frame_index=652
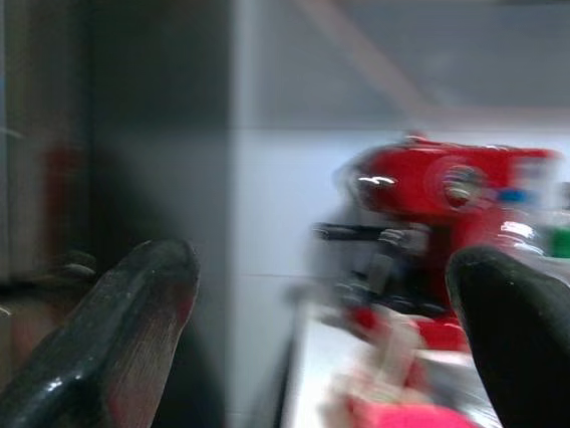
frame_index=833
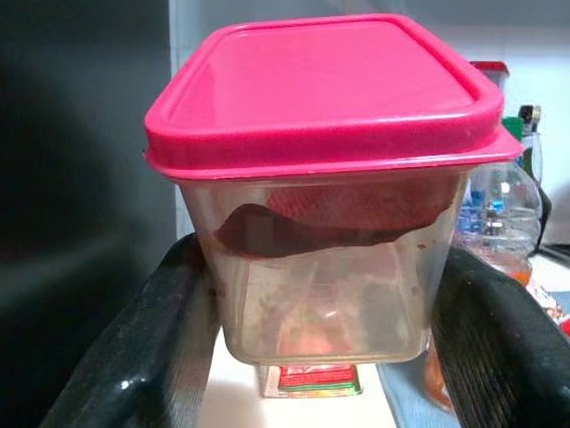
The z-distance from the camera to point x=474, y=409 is 6.9 centimeters.
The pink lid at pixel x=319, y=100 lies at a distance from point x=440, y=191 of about 2.5 centimeters.
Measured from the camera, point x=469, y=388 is 7.1 centimeters away.
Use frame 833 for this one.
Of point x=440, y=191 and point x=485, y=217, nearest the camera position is point x=440, y=191.
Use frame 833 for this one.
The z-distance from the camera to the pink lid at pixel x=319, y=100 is 6.7 centimeters.
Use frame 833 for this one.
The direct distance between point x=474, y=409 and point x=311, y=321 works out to 3.7 centimeters.
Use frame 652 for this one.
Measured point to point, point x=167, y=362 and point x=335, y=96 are 82.7 centimeters apart.
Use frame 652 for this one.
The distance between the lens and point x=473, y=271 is 8.9 centimeters.
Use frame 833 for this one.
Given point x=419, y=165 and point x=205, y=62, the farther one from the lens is point x=205, y=62.
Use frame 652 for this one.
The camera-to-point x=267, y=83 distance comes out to 86.0 centimeters.
